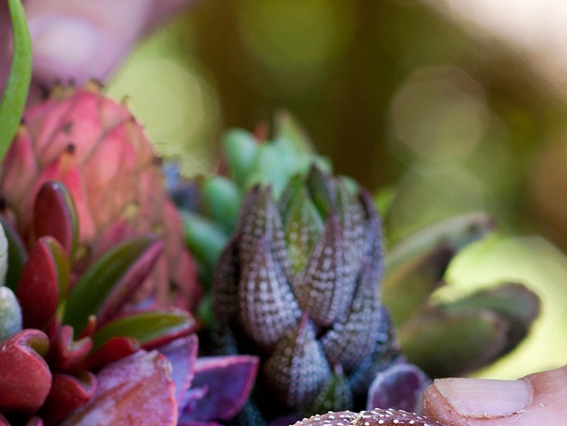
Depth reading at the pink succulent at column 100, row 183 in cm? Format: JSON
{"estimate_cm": 34.4}
